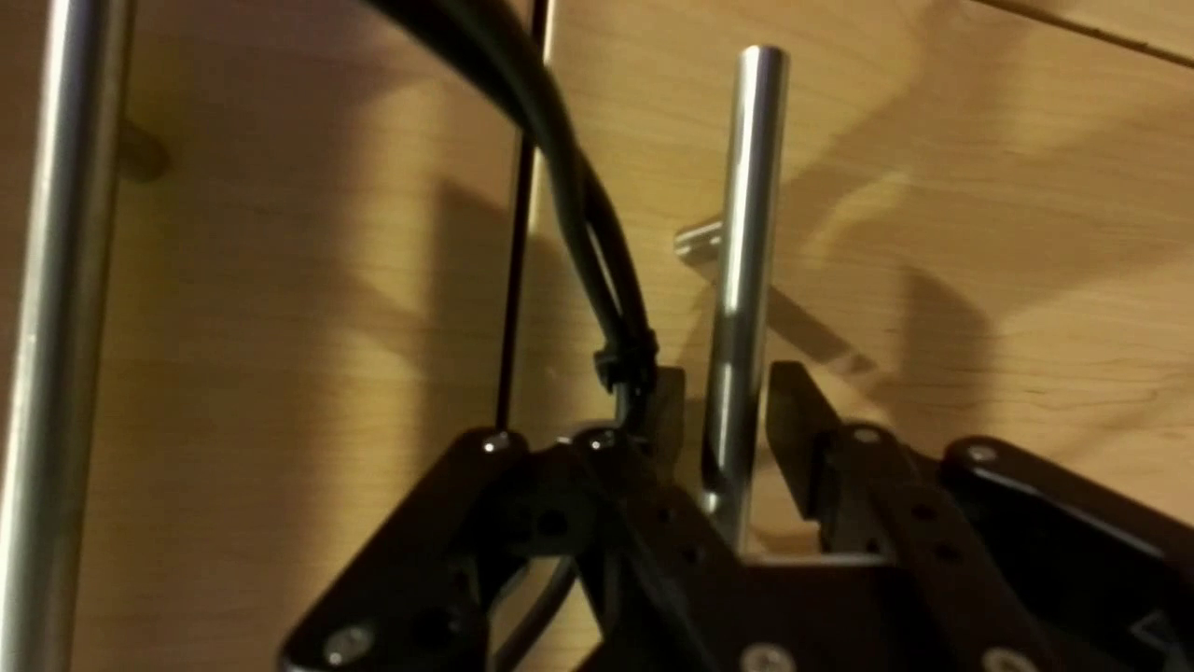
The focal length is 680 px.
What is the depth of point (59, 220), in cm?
11.1
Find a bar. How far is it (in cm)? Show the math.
Pixel: (760, 91)
Endpoints: (717, 294), (765, 298)
Size in the image = √((765 - 717)² + (298 - 294)²) = 48 px
Physical size ≈ 1.1 cm
Distance = focal length · physical size / size in the image = 680 · 1.1 / 48 = 15.6 cm
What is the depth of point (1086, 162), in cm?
24.9
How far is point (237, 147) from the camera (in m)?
0.146
